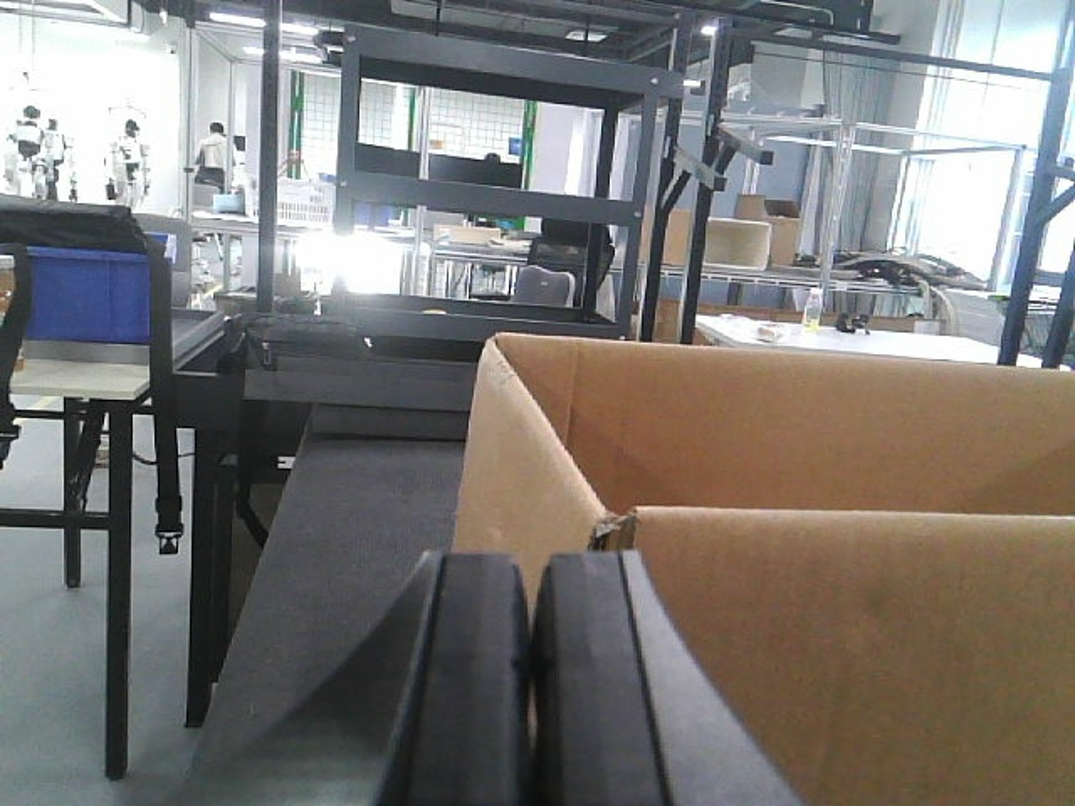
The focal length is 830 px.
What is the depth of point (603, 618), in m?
0.086
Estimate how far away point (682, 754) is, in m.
0.067
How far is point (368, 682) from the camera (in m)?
0.077
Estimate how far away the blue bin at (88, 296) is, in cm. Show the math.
Physical size ≈ 16.5 cm
Endpoints: (87, 341), (91, 251)
Apparent size = √((91 - 87)² + (341 - 251)²) = 90 px
Depth = focal length · physical size / apparent size = 830 · 16.5 / 90 = 152.2 cm
